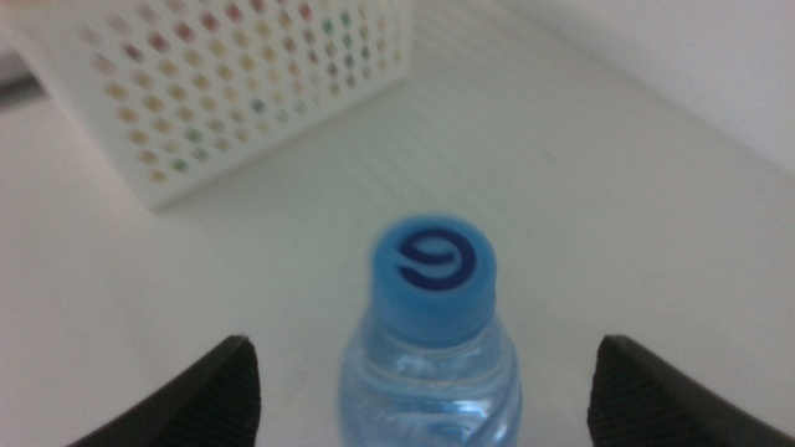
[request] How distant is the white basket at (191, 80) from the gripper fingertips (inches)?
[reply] 10.4 inches
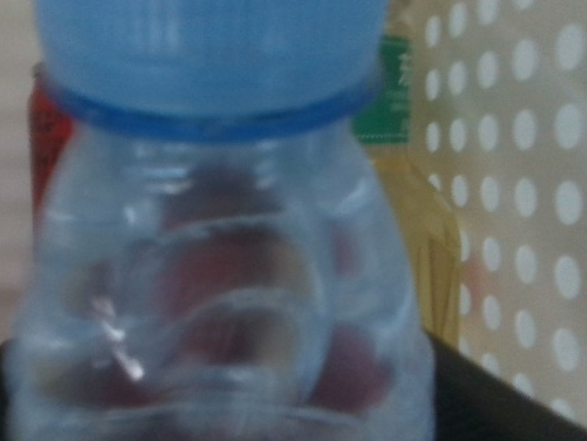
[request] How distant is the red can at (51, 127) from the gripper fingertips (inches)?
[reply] 5.7 inches
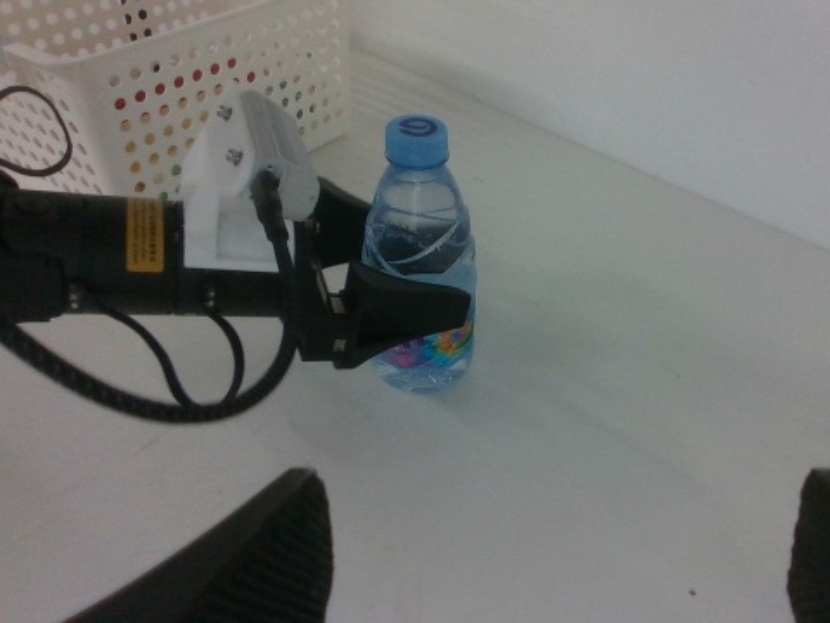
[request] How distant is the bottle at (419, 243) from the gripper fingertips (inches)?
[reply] 11.4 inches
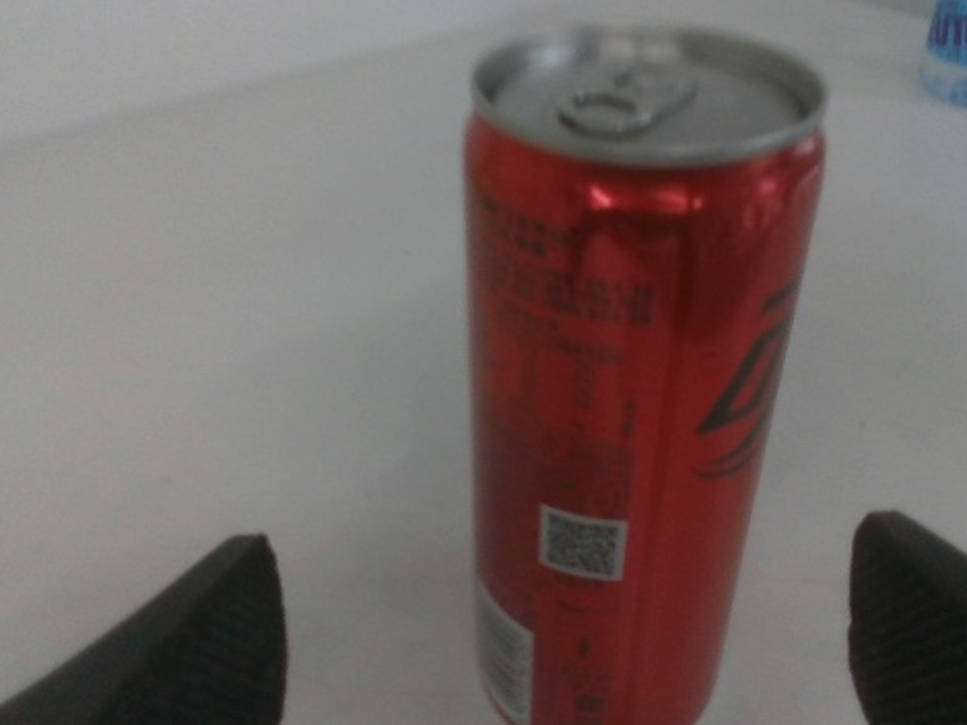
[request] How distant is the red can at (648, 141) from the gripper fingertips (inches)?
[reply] 2.5 inches
